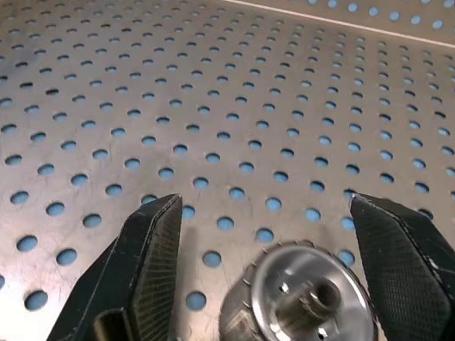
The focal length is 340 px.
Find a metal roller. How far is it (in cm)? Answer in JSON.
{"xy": [296, 317], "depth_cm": 7.9}
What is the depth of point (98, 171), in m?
0.139
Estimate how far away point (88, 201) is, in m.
0.128
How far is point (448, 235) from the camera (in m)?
0.132
